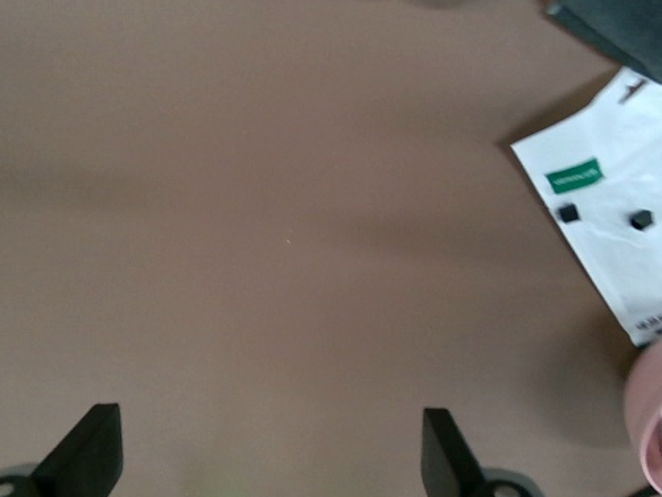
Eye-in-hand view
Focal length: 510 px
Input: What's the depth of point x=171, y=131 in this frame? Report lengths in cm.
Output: 41.6 cm
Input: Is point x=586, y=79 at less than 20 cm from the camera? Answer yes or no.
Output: No
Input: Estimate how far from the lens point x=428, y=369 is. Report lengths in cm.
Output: 54.0 cm
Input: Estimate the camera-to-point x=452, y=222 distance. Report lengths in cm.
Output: 46.4 cm
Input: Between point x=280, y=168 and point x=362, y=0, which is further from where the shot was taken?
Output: Point x=280, y=168
